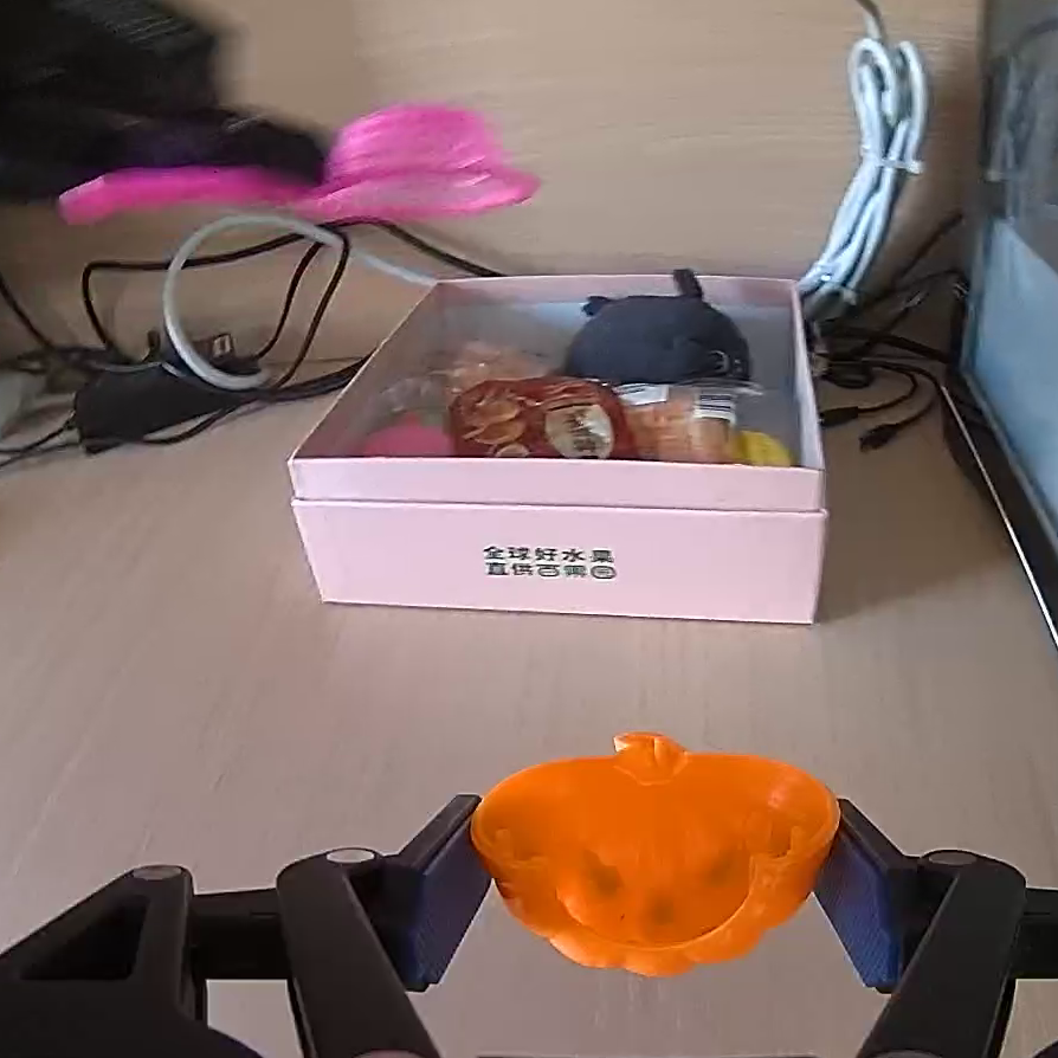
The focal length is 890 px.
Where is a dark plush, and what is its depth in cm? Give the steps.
Location: (655, 335)
Edges: (576, 331), (737, 324)
Span in the image = √((737 - 576)² + (331 - 324)²) = 161 px
True span ≈ 7.7 cm
Depth = focal length × true span / span in the image = 890 × 7.7 / 161 = 42.6 cm
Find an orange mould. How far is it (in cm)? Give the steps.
Location: (655, 855)
Edges: (471, 819), (813, 890)
Span in the image = √((813 - 471)² + (890 - 819)²) = 349 px
True span ≈ 4.7 cm
Depth = focal length × true span / span in the image = 890 × 4.7 / 349 = 12.0 cm
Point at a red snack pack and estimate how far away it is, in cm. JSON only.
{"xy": [542, 418], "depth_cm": 36.1}
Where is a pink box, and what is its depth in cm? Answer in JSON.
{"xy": [565, 547], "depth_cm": 31.8}
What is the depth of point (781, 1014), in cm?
21.6
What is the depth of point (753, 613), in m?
0.332
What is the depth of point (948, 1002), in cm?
6.5
